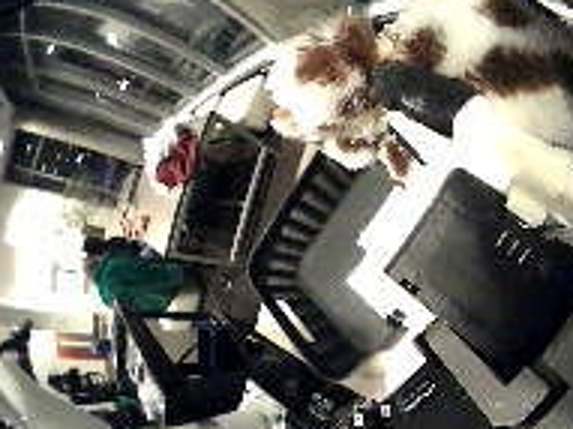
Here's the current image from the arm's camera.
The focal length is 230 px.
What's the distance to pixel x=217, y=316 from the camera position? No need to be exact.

Approximately 53 in.

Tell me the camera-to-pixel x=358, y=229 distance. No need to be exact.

Approximately 18 in.

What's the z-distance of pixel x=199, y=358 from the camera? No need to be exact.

Approximately 51 in.

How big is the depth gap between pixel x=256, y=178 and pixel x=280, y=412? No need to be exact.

Approximately 55 in.

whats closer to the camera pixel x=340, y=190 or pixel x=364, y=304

Pixel x=364, y=304.

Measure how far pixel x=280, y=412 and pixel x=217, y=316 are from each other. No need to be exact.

Approximately 43 in.

